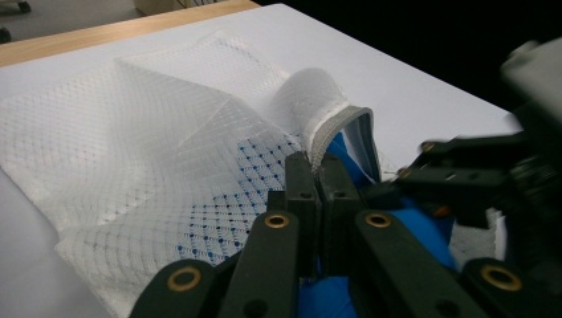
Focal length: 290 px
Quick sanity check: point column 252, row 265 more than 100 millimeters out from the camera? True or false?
false
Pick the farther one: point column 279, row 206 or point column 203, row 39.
point column 203, row 39
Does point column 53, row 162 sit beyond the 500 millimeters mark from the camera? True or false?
false
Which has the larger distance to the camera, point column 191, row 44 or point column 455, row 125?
point column 191, row 44
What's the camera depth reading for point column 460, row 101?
approximately 341 millimeters
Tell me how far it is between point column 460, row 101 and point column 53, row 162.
approximately 412 millimeters
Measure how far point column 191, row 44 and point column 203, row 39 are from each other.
approximately 20 millimeters
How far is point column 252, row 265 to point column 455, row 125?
approximately 323 millimeters
